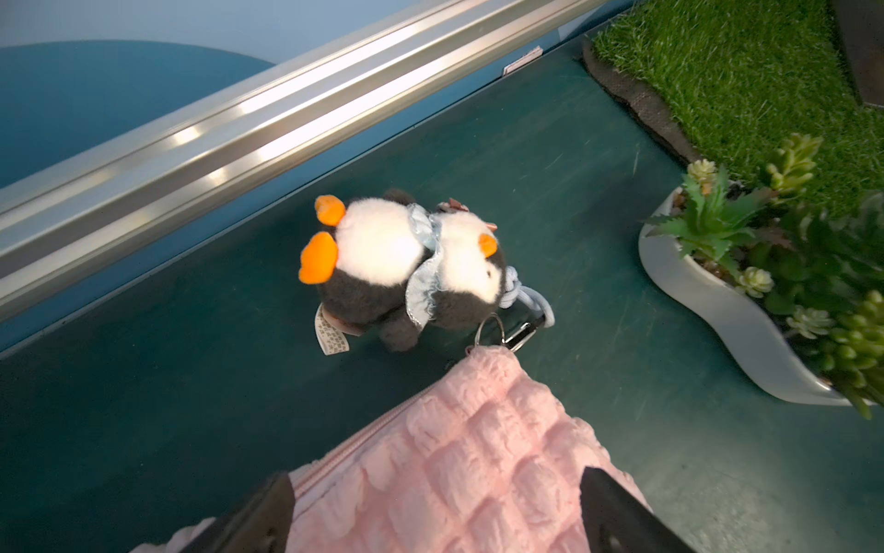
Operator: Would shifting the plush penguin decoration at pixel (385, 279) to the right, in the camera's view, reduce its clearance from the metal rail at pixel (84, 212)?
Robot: no
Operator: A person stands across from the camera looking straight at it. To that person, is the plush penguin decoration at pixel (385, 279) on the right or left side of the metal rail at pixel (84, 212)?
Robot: left
